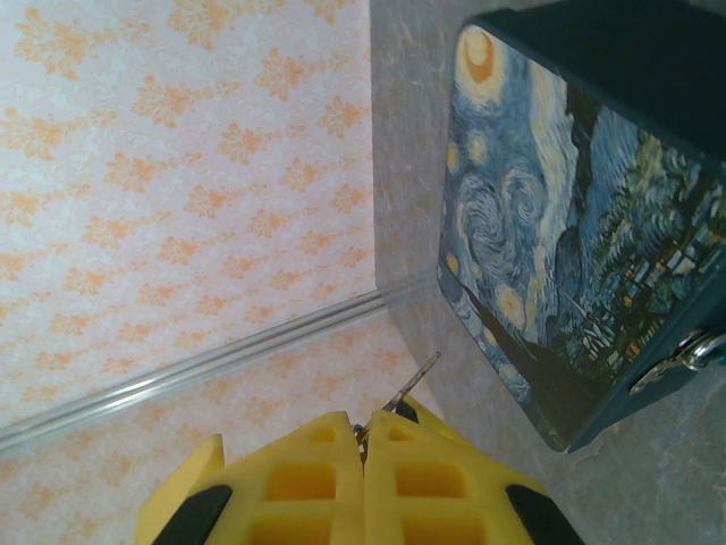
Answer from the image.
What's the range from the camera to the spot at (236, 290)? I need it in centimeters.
72.2 centimeters.
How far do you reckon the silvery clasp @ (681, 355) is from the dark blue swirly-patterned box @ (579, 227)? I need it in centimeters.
Around 6.3 centimeters.
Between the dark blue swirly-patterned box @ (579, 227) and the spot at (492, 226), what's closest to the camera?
The dark blue swirly-patterned box @ (579, 227) is nearer the lens.
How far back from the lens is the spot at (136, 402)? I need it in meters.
It's 0.794 meters away.
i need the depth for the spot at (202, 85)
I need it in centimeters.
44.7 centimeters, roughly.
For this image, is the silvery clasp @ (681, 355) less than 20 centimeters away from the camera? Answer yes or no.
yes
